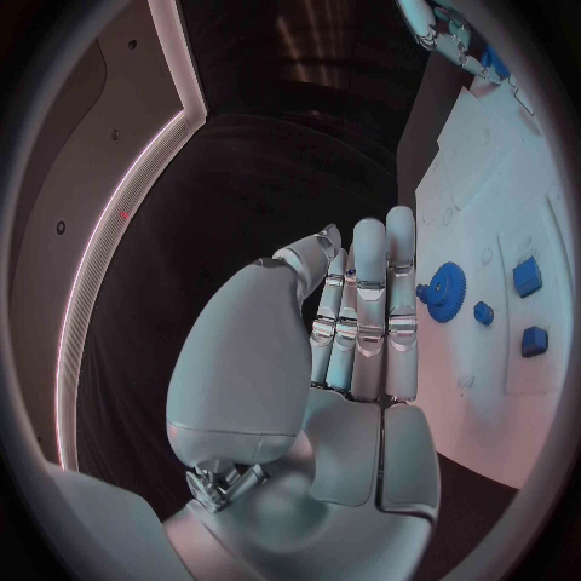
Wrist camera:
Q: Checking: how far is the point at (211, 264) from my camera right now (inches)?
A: Somewhere near 29.0 in.
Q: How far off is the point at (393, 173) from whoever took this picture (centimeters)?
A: The depth is 82.6 cm.
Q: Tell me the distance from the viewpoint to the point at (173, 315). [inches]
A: 26.7 in or so.
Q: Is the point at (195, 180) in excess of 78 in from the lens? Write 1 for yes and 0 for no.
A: 0
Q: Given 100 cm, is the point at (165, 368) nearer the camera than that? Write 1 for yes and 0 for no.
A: 1
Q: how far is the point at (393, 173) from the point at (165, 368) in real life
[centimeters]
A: Around 153.7 cm.
